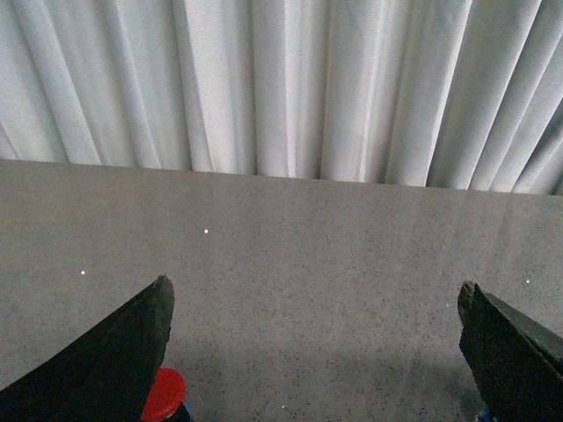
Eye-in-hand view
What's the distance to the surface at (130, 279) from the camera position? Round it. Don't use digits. Forty-six centimetres.
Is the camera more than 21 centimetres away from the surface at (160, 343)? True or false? False.
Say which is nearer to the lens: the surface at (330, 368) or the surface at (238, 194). The surface at (330, 368).
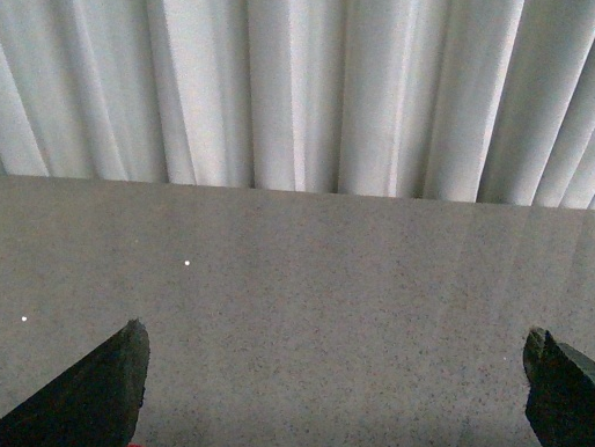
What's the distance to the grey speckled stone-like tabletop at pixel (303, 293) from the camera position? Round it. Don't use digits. Fifty centimetres.
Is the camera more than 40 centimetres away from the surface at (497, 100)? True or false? True.
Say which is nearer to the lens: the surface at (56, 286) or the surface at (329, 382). The surface at (329, 382).
